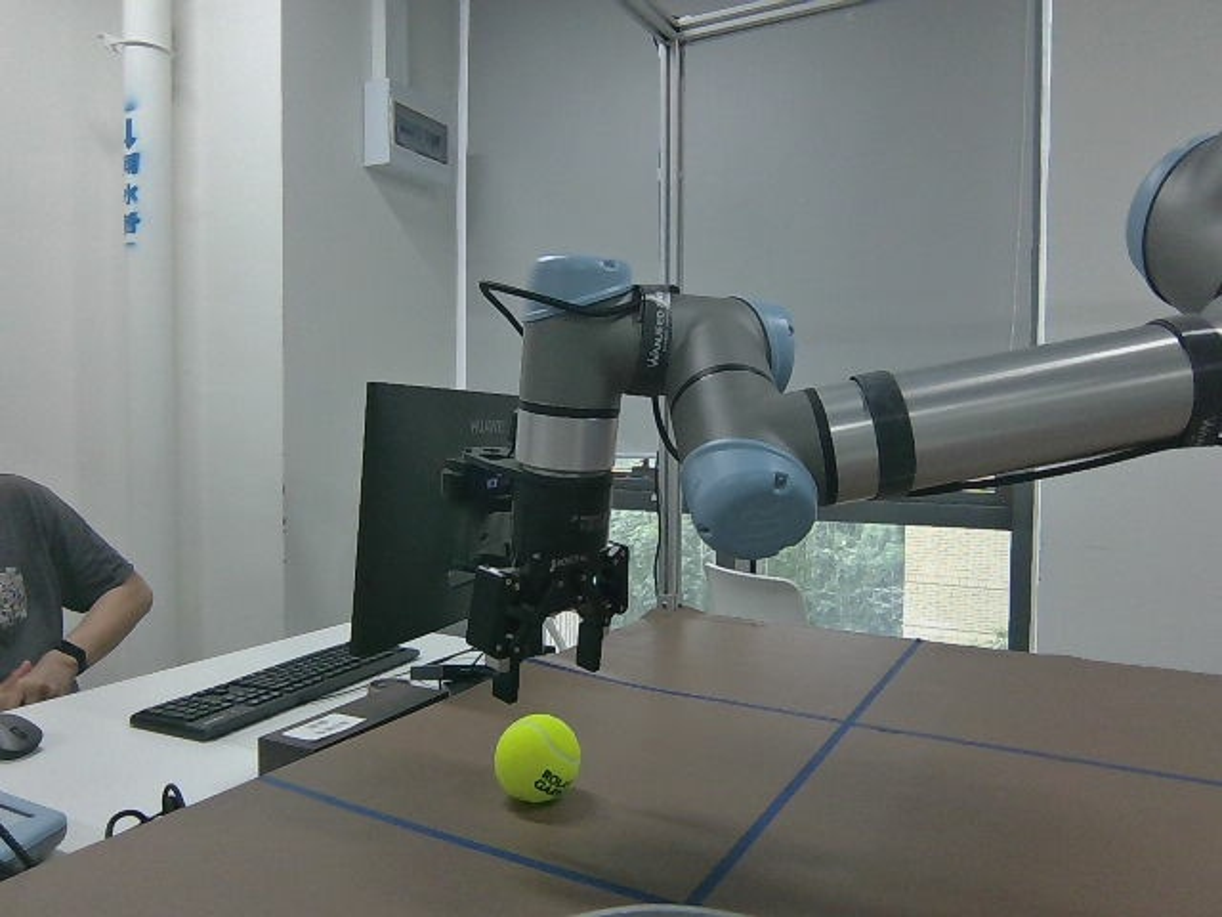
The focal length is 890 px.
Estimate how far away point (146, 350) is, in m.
2.411
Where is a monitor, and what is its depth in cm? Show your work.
Location: (413, 530)
Edges: (423, 635), (442, 388)
Apparent span = √((442 − 423)² + (635 − 388)²) = 248 px
Actual span ≈ 32.0 cm
Distance from the camera = focal length × actual span / apparent span = 890 × 32.0 / 248 = 114.8 cm
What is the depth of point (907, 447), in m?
0.507
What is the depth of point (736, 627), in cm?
130.6
